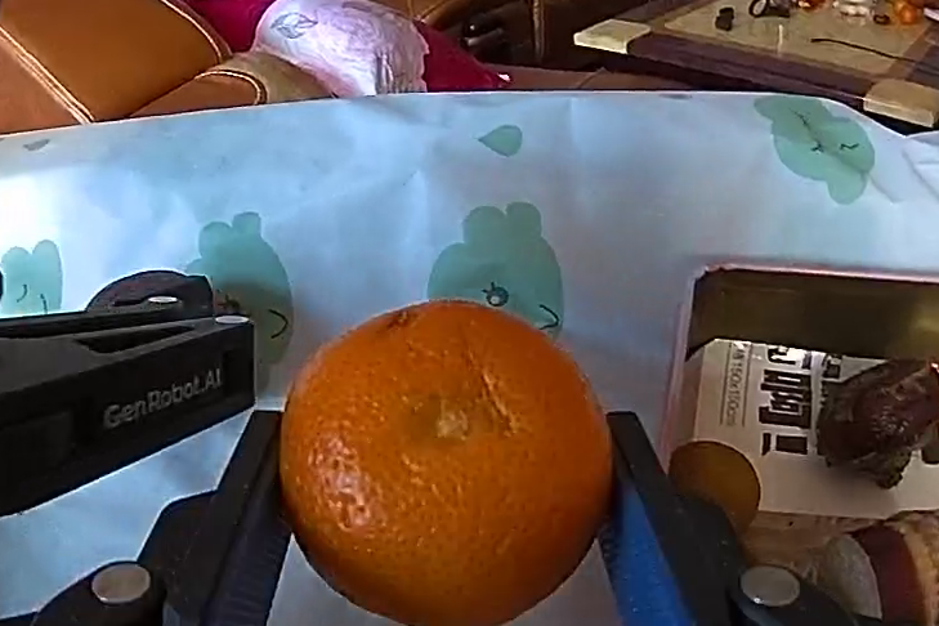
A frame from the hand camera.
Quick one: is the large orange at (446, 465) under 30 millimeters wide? no
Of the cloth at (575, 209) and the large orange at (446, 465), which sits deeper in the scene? the cloth
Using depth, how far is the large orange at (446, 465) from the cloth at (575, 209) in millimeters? 169 millimeters
